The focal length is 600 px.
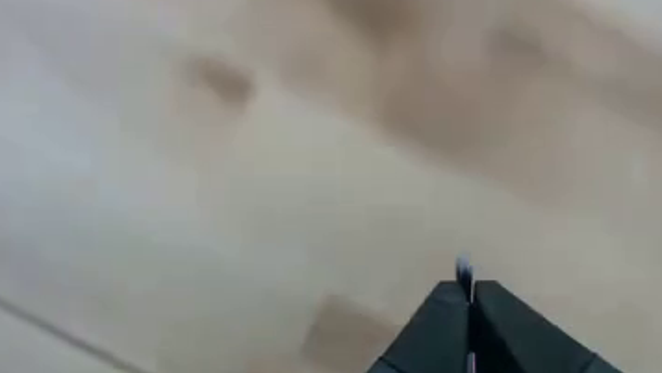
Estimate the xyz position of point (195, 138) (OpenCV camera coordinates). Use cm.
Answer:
(-3.8, -1.4, 18.4)

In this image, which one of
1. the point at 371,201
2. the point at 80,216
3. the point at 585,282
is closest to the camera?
the point at 585,282

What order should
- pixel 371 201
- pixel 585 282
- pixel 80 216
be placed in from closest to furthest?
pixel 585 282 → pixel 371 201 → pixel 80 216

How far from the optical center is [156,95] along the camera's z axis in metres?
0.190

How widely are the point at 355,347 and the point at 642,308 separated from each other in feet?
0.240

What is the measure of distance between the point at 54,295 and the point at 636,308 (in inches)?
6.37

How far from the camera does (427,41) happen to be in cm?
16.7

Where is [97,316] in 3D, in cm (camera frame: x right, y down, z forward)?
(-6.6, 3.8, 18.4)

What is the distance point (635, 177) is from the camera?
14.2 cm

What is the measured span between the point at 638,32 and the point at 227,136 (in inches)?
4.61

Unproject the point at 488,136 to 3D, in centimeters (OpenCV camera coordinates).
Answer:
(4.2, -1.3, 15.7)

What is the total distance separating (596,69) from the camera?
0.493ft

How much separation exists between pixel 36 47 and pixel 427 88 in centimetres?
11.8

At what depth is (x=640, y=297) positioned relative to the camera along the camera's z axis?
0.136m

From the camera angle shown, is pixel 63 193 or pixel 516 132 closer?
pixel 516 132

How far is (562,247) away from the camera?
145mm

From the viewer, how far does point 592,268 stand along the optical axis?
142 millimetres

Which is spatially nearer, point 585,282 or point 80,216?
point 585,282

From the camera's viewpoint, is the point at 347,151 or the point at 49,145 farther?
the point at 49,145

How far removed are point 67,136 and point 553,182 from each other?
0.460 ft

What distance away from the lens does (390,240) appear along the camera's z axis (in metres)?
0.160

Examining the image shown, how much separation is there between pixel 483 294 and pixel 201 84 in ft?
0.397

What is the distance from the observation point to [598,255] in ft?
0.465
